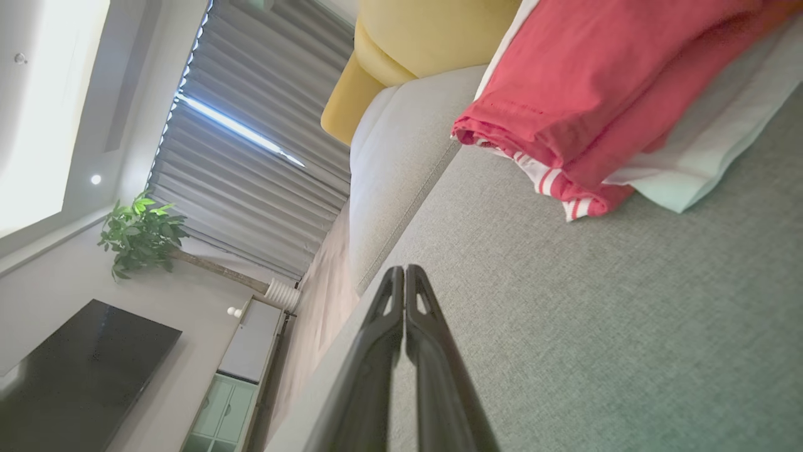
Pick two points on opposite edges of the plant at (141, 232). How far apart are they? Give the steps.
Actual span ≈ 71.0 cm
Opposite edges: (136, 197), (147, 268)
Apparent span = √((147 − 136)² + (268 − 197)²) = 72 px
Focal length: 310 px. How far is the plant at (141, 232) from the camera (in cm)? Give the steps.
Depth = focal length × actual span ÷ apparent span = 310 × 71.0 ÷ 72 = 305.7 cm
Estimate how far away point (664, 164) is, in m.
0.137
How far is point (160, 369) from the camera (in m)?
2.332
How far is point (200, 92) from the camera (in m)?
3.153
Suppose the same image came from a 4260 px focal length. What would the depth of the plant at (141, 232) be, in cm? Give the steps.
Depth = focal length × actual span ÷ apparent span = 4260 × 71.0 ÷ 72 = 4200.8 cm
